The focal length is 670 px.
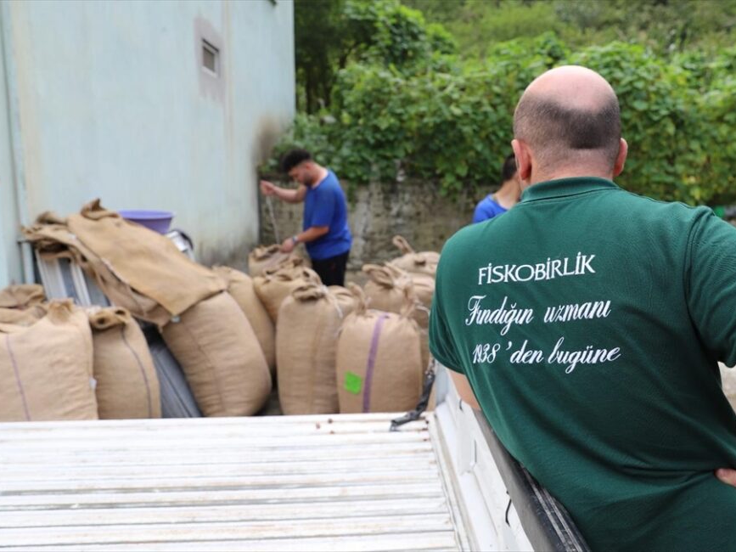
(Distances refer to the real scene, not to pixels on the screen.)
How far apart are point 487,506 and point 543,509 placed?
1.93 ft

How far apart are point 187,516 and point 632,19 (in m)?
27.1

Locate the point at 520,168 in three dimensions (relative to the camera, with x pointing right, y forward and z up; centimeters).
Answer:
(30, 129, 21)

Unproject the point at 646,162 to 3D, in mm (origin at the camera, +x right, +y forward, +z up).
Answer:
(3192, 7551, 1300)

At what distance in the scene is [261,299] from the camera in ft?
12.5

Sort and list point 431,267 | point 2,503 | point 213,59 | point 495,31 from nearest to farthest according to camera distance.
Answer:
1. point 2,503
2. point 431,267
3. point 213,59
4. point 495,31

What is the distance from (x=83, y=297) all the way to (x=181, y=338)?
1.55ft

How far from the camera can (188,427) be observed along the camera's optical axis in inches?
89.5

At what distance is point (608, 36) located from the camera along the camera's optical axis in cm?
2194

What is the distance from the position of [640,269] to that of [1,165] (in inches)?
117

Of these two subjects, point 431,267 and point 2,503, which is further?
point 431,267

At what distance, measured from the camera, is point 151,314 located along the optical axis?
3162 millimetres

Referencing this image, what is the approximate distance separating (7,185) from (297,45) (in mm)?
10775

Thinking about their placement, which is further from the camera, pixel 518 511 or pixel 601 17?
pixel 601 17

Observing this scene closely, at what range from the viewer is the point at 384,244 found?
8134mm

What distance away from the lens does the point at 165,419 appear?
2.30 metres

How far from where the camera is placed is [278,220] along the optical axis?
8075 millimetres

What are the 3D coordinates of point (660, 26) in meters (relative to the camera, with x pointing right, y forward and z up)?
(10.43, 23.42, 8.88)

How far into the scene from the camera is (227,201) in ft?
21.9

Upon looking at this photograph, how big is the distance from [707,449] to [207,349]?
2.60m

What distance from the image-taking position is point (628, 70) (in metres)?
7.45

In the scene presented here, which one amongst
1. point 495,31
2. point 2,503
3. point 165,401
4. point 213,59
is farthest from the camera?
point 495,31

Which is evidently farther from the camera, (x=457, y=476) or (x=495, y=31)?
(x=495, y=31)
